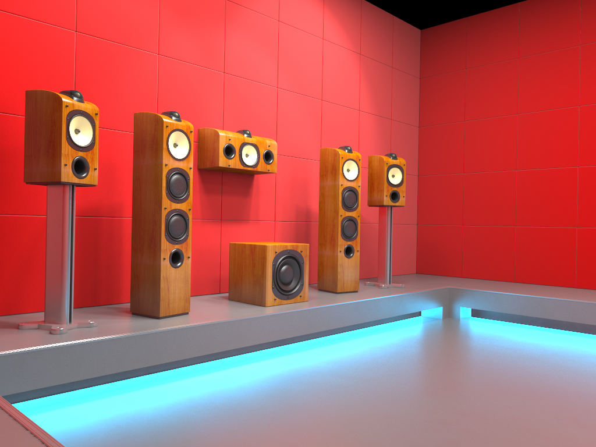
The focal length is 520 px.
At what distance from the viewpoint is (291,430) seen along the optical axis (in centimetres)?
183

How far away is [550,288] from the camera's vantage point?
4204mm

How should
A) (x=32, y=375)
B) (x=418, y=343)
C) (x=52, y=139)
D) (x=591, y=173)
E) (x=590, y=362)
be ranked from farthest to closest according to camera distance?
(x=591, y=173)
(x=418, y=343)
(x=590, y=362)
(x=52, y=139)
(x=32, y=375)

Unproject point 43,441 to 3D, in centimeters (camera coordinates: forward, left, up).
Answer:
(111, 55, -47)

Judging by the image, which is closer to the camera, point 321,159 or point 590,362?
point 590,362

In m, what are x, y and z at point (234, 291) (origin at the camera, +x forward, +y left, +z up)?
(3.18, 0.39, -0.42)

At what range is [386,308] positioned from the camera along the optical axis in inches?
139

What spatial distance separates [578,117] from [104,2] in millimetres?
3677

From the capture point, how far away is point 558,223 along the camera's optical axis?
171 inches

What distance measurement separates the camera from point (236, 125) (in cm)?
359

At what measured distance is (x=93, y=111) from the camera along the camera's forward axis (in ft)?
7.64

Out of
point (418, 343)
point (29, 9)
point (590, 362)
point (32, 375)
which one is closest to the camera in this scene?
point (32, 375)

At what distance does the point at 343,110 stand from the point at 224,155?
156 cm

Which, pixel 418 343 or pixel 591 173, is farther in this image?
pixel 591 173

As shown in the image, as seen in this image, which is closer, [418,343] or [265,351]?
[265,351]

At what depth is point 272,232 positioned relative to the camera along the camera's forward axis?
151 inches

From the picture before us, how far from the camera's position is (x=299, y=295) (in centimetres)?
318

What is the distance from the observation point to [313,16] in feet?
13.6

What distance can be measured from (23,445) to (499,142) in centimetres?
451

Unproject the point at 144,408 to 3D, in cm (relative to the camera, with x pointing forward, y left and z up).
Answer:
(202, 60, -72)

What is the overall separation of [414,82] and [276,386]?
383 cm

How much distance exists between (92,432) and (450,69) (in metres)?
4.54

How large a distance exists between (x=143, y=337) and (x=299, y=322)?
3.19ft
